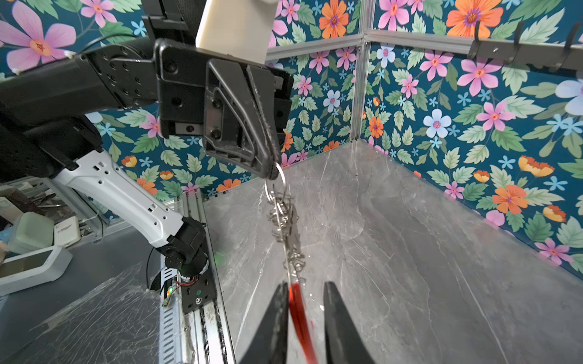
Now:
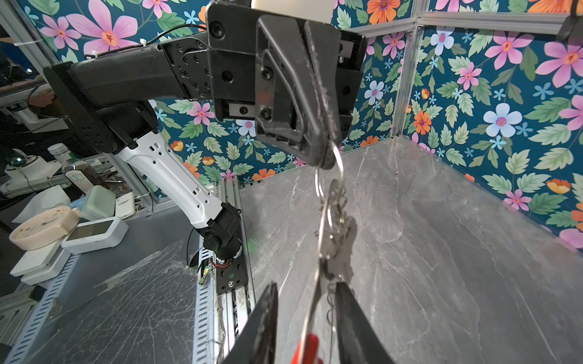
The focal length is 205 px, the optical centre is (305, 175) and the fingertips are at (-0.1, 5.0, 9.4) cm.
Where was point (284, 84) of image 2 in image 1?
[235, 115]
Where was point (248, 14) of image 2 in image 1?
[199, 56]
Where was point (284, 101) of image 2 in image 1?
[231, 125]
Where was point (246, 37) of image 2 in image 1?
[196, 73]
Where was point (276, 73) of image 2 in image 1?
[226, 105]
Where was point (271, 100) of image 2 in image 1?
[220, 124]
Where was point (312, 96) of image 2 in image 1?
[260, 130]
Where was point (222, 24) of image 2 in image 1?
[174, 61]
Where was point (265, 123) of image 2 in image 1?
[214, 142]
